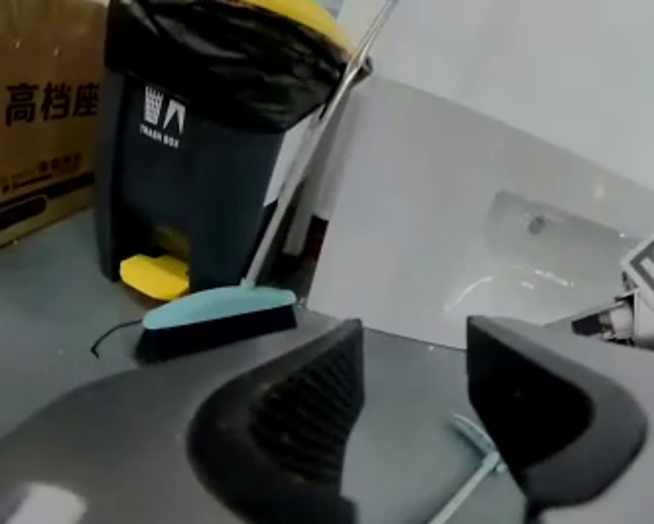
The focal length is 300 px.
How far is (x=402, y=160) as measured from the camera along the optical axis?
493 millimetres

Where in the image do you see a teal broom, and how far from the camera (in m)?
(217, 314), 0.497 m

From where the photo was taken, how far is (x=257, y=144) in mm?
395

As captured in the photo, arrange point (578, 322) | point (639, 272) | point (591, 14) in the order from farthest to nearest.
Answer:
point (591, 14) → point (578, 322) → point (639, 272)

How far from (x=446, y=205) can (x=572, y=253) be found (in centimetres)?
32.9

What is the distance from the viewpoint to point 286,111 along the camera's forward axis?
1.229ft

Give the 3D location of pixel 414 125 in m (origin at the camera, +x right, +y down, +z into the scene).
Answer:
(0.144, -0.233, 0.459)

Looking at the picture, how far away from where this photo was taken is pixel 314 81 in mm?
372

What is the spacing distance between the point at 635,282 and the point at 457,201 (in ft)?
1.161

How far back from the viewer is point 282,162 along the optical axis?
0.447 m

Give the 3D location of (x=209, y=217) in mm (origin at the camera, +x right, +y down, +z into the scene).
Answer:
(-177, -60, 457)

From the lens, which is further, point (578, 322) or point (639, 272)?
point (578, 322)

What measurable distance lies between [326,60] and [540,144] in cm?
40.7

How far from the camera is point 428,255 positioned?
576mm

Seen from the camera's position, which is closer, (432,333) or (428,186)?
(428,186)

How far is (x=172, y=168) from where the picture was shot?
17.09 inches

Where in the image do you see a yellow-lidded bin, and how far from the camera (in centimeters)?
(197, 121), 37.9 centimeters

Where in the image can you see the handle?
(456,501)

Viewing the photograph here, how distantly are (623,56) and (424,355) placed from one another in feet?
3.149

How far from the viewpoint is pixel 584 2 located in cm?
37.4
